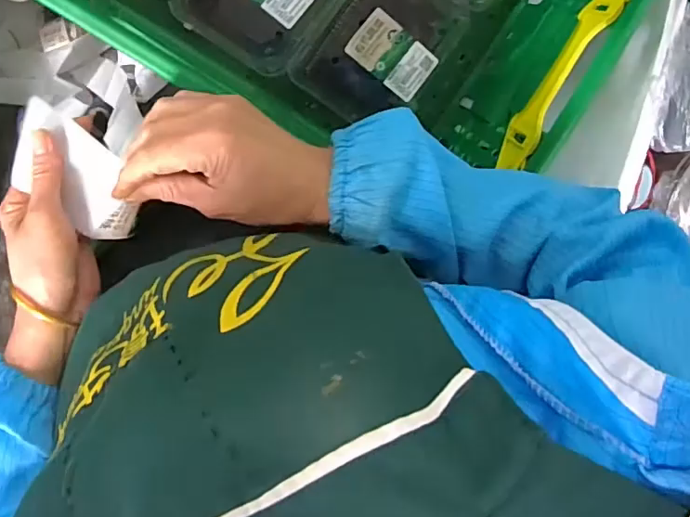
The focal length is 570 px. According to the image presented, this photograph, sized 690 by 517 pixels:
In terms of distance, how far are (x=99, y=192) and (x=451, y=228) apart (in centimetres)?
22.1

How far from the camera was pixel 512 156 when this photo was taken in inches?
19.68

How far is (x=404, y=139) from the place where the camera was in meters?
0.339

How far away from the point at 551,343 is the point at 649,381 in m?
0.047

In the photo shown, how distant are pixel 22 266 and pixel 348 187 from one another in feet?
0.682

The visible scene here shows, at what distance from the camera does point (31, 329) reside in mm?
317

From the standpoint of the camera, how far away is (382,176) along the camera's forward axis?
32.9 cm

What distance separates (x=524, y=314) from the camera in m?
0.213

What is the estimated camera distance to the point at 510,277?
353mm

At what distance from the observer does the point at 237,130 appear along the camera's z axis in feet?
1.009

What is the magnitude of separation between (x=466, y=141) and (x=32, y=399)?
486mm

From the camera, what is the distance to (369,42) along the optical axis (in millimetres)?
522

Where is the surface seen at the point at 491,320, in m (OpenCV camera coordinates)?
(0.060, 0.027, 0.228)

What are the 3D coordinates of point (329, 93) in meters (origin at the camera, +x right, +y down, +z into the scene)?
(-0.014, -0.162, 0.547)

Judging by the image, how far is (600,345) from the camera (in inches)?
6.87

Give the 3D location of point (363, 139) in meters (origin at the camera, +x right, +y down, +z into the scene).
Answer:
(0.012, -0.073, 0.347)
